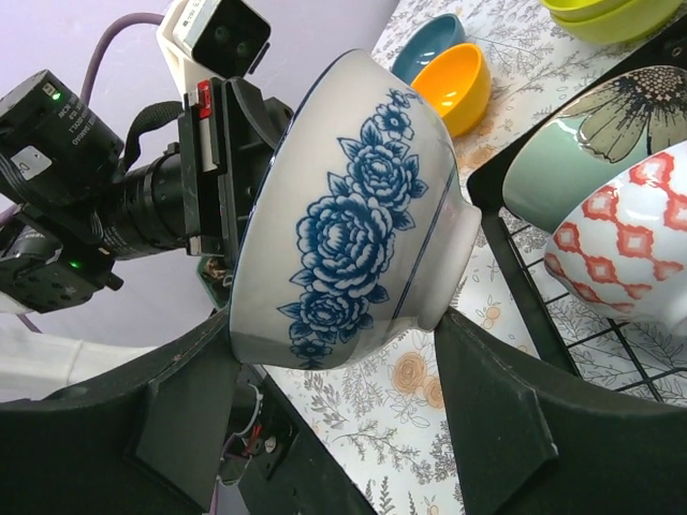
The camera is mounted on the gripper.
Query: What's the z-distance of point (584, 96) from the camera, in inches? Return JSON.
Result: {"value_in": 8.7}
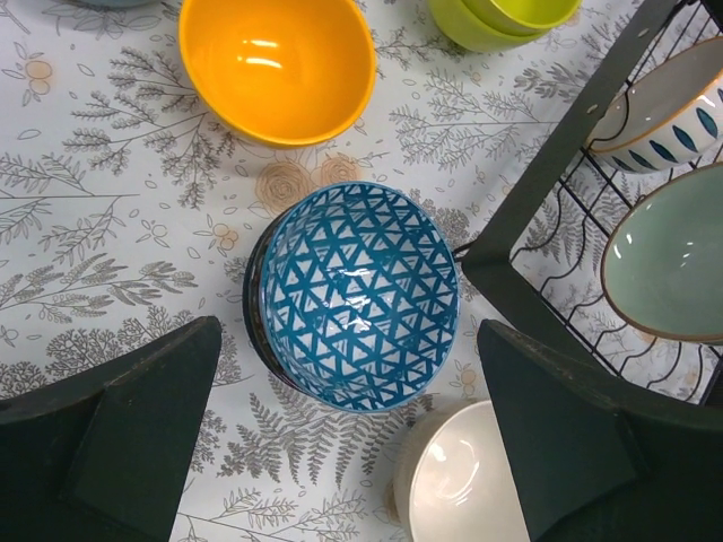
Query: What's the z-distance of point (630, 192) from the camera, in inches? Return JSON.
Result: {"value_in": 16.4}
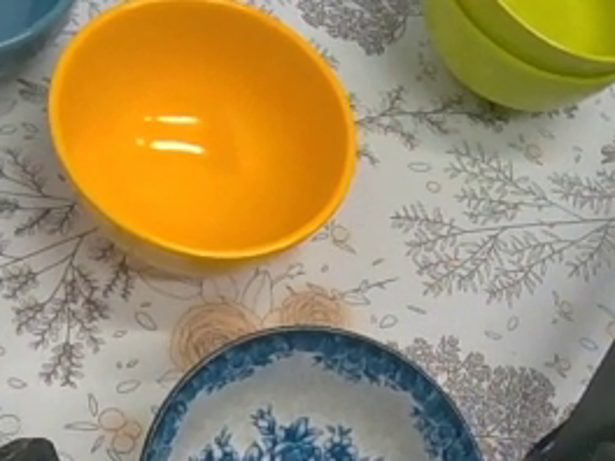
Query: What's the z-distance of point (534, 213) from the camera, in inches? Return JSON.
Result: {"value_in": 17.1}
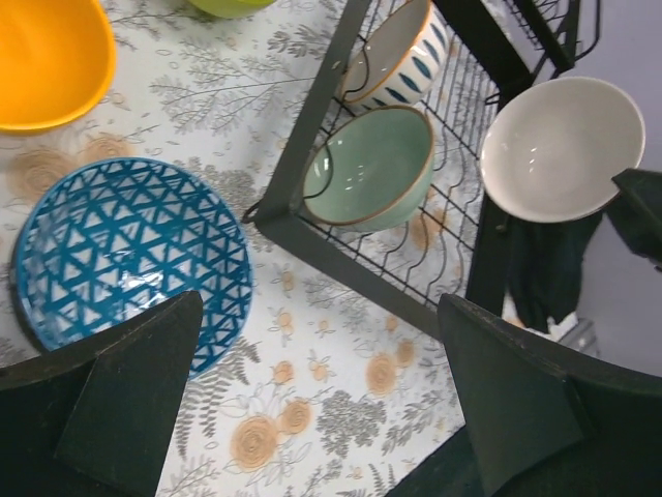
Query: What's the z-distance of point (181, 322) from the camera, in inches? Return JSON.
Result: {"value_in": 5.1}
